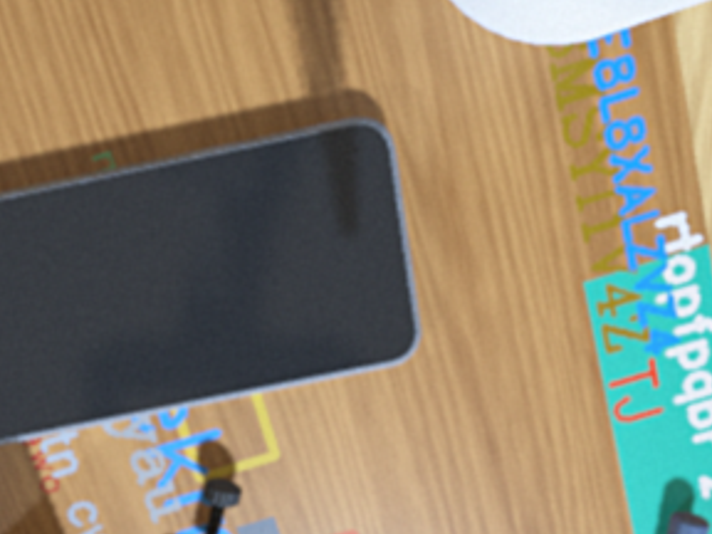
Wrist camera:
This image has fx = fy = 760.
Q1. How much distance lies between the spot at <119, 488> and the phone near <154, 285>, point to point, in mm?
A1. 69

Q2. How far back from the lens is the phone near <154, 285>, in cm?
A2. 21.3

